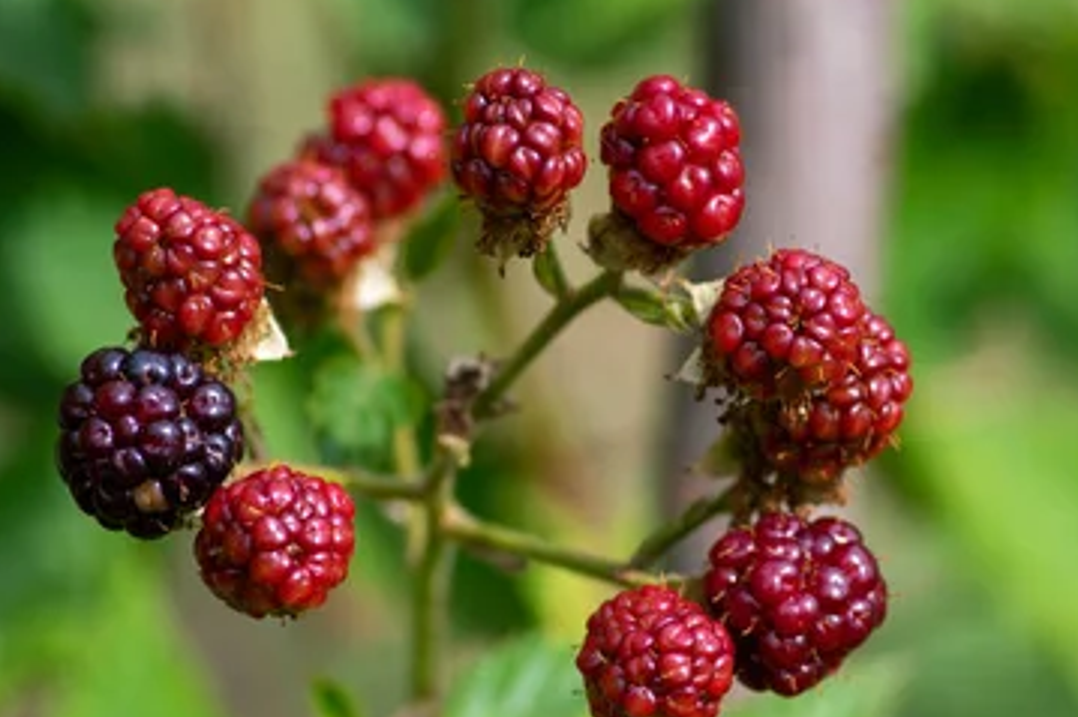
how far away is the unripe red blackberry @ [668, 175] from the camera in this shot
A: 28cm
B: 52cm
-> A: 28cm
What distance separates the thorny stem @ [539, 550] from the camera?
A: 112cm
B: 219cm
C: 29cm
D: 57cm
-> C: 29cm
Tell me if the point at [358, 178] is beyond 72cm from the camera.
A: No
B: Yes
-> A: No
